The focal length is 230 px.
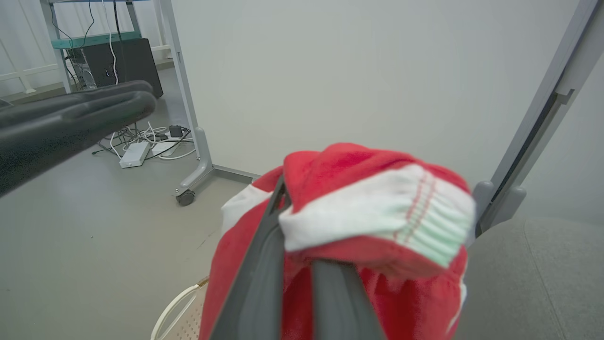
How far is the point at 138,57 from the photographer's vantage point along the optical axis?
1.691 metres

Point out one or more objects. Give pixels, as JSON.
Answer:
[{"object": "cream-white perforated plastic basket", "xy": [171, 313]}]

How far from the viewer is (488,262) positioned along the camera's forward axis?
373 millimetres

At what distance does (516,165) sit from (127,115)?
0.794m

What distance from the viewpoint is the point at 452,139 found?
595 mm

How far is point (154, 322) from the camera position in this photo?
53.5 centimetres

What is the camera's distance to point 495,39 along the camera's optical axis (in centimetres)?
46.0

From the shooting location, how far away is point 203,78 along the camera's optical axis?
30.18 inches

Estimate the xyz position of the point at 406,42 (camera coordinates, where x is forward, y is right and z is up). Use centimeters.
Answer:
(52.2, 24.6, 28.8)

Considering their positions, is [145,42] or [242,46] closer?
[242,46]

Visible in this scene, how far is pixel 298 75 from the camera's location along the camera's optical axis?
0.650 m

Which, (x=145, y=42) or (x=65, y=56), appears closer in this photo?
(x=65, y=56)

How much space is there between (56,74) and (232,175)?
221.8 centimetres

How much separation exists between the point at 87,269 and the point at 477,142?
1139 mm

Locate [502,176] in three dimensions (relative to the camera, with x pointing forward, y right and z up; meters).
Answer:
(0.599, 0.544, -0.024)

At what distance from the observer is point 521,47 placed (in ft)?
1.476

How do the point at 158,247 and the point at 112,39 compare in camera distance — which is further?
the point at 112,39

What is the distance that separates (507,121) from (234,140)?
2.657 feet
